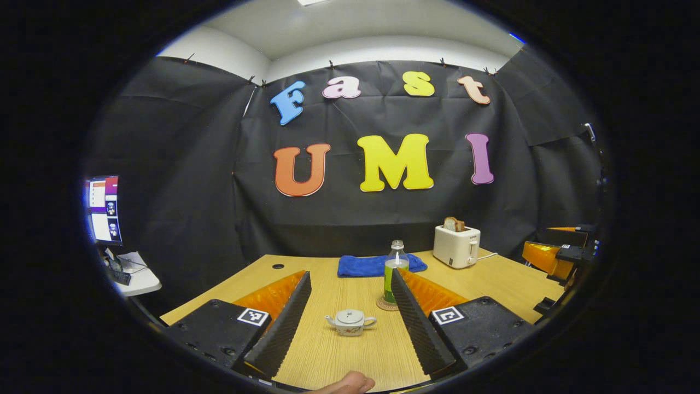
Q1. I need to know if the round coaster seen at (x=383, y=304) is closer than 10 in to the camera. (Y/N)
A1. N

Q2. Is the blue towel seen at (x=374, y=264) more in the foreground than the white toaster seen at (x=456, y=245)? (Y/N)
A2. N

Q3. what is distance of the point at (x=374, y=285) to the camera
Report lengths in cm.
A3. 50.0

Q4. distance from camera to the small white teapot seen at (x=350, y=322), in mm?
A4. 250

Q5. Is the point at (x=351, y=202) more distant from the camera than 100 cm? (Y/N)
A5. N

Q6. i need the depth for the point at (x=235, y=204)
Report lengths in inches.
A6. 32.9

